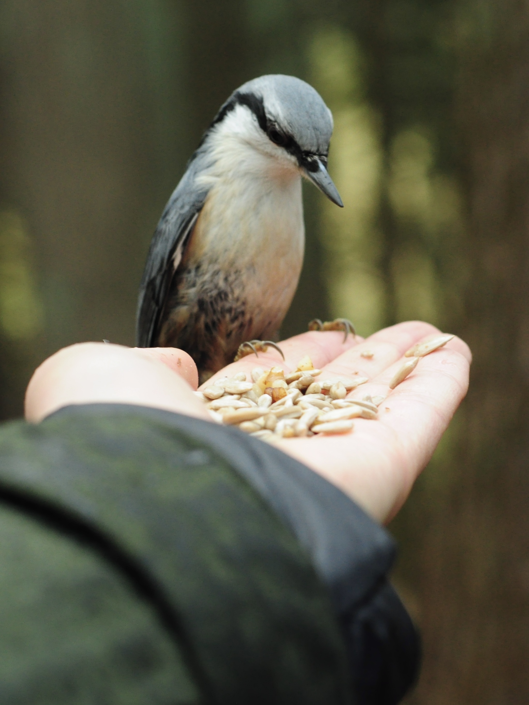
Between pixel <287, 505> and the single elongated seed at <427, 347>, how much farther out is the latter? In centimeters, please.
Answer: around 9.1cm
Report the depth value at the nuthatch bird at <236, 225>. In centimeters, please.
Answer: around 29.6cm
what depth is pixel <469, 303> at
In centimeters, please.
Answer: around 35.4cm
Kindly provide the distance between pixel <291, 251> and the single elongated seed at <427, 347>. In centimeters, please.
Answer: around 6.8cm
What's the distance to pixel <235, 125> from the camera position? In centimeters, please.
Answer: around 30.4cm
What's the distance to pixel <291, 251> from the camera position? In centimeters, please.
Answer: around 30.7cm
